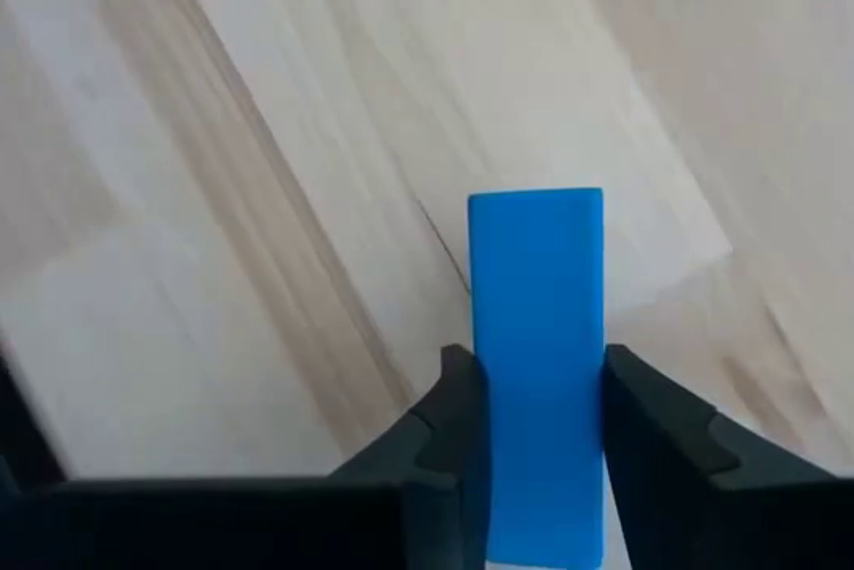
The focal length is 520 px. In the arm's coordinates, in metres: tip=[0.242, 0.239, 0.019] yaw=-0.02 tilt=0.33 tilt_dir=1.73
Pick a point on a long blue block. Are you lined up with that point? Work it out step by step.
Long blue block: pixel (532, 227)
Where the gripper would land: (552, 369)
Offset right in the image ~ -0.005 m
Offset up in the image ~ 0.028 m
Image right, in the arm's axes = (cos(yaw), sin(yaw)) = (cos(-0.02), sin(-0.02)) = (1.000, -0.020)
Image up, in the arm's axes = (-sin(yaw), cos(yaw)) = (0.020, 1.000)
Move = offset right * image right + offset up * image up = -0.005 * (1.000, -0.020) + 0.028 * (0.020, 1.000) = (-0.004, 0.028) m
Goal = tip + move = (0.242, 0.239) + (-0.004, 0.028) = (0.238, 0.267) m
Length of the move = sqrt((-0.004)**2 + 0.028**2) = 0.028 m
Lined up (within 0.02 m)? 0.028 >= 0.02, so no
